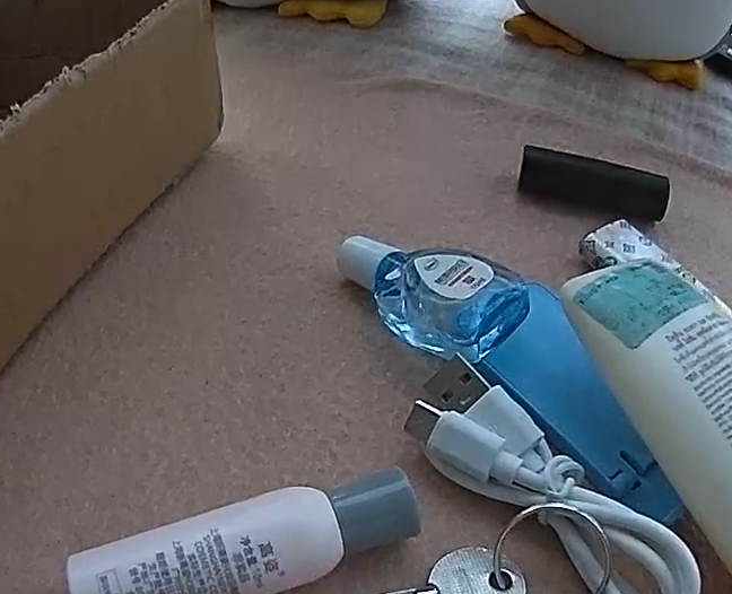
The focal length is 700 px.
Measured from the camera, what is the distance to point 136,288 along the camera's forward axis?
19.9cm

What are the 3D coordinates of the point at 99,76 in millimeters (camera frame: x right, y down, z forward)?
(-69, -62, 172)

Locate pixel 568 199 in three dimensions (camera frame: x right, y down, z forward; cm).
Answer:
(6.9, -3.6, 23.3)

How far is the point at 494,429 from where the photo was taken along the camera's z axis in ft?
0.491

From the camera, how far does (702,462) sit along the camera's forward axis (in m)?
0.127

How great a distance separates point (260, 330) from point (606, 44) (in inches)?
9.83

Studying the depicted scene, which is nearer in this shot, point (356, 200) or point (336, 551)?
point (336, 551)

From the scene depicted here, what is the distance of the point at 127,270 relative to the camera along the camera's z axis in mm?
204

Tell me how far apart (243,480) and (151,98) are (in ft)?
0.391

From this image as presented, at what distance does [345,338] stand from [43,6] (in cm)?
19.3

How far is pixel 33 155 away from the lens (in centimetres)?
15.7

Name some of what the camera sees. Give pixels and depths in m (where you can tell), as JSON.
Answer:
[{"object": "white USB cable", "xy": [557, 495]}, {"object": "key", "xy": [444, 591], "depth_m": 0.133}, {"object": "pink bottle", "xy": [229, 562], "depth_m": 0.121}]

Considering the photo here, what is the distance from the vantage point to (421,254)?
0.598 ft

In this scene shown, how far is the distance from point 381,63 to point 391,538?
9.46 inches

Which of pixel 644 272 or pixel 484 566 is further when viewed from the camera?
pixel 644 272

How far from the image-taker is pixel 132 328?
0.187 meters

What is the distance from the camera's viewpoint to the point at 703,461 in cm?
12.7

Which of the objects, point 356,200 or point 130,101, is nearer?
point 130,101
